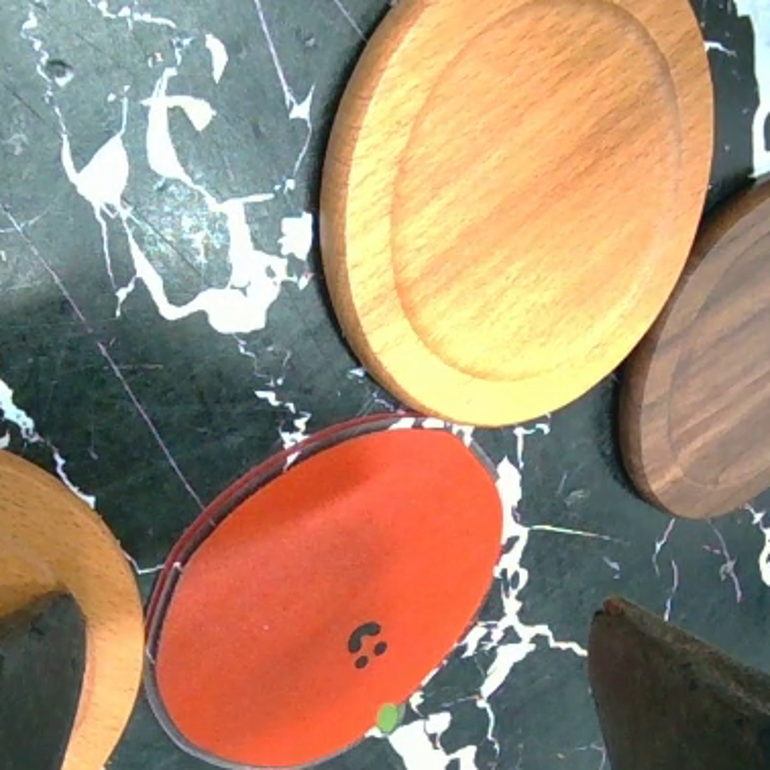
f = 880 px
Operator: If the two vertical halves of the frame changed places, would the part of the orange-brown coaster at (514, 192) be found to the left of the centre line?
A. no B. yes
Robot: B
Operator: Is the dark brown coaster at (752, 337) lost if only the left half of the frame is kept?
A. no B. yes
Robot: B
Operator: Of the two sideways gaps around the dark brown coaster at (752, 337), is the gap to the left border the smaller one?
A. yes B. no
Robot: B
